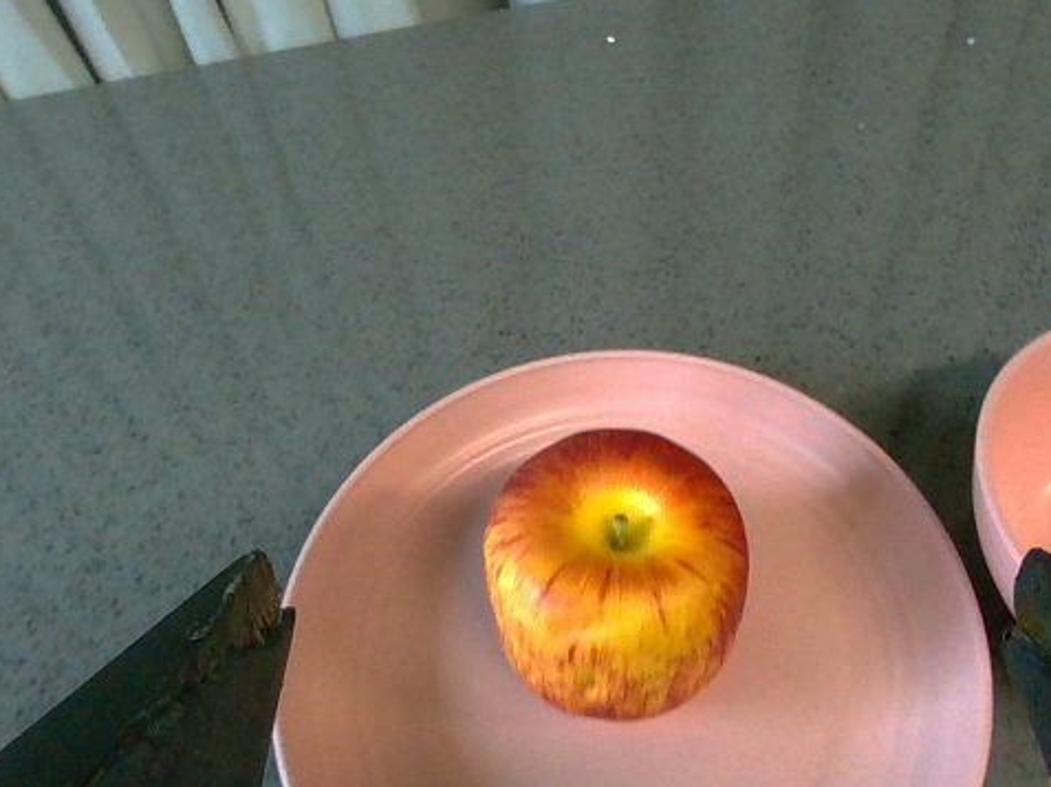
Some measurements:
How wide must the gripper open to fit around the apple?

roughly 6.4 centimetres

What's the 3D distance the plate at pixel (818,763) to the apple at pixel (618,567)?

roughly 8.6 centimetres

